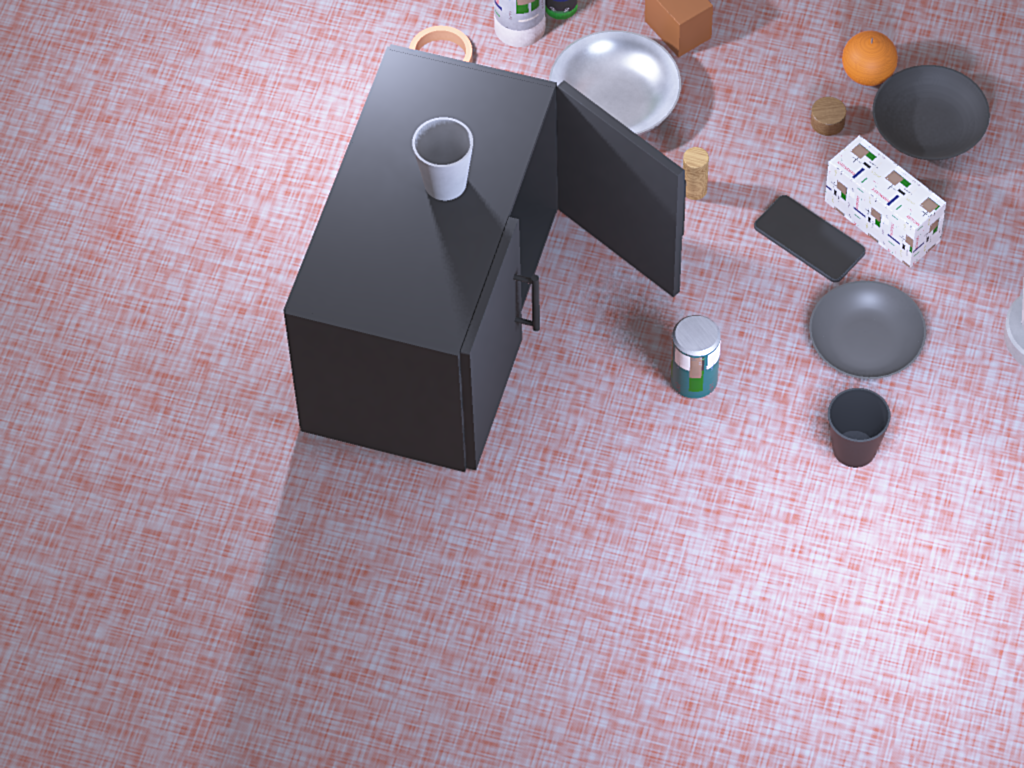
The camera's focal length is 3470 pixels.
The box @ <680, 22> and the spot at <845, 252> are 0.43 meters apart.
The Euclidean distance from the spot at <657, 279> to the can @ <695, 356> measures 0.22 meters.
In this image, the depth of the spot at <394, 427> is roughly 4.72 meters.
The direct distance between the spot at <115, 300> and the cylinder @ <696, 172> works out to 0.85 meters.
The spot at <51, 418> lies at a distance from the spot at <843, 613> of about 1.13 meters.
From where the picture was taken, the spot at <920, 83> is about 5.08 meters away.
